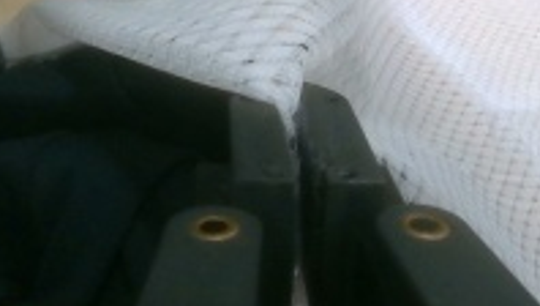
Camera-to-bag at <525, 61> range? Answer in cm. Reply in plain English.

Around 31.4 cm.

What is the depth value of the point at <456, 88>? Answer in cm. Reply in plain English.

I'd estimate 28.7 cm.

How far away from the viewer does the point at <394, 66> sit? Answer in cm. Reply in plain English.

Its depth is about 29.0 cm.

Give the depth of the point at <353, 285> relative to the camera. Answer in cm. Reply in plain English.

Estimated at 8.1 cm.

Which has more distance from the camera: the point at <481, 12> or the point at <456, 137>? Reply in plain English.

I'd go with the point at <481, 12>.

